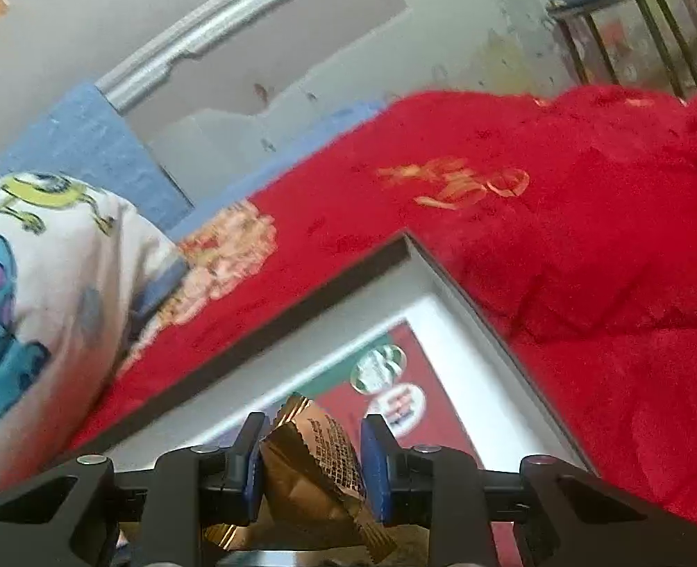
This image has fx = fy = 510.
The z-distance from the camera to point (619, 430) is 15.5 centimetres.
The estimated depth of point (132, 308) from the camera is 55.6 centimetres.
The segment joining point (132, 308) and point (682, 290) has a length of 53.9 centimetres.
The distance from the camera to point (366, 49) is 117.2 centimetres.
Out of point (682, 290) and point (166, 9), the one further from the camera is point (166, 9).
Of point (482, 363) and point (639, 96), the camera is closer to point (482, 363).
The vector from point (619, 430) to point (366, 49) has a length of 119.0 centimetres.
Between point (166, 9) and point (482, 363), the distance is 114.7 centimetres.
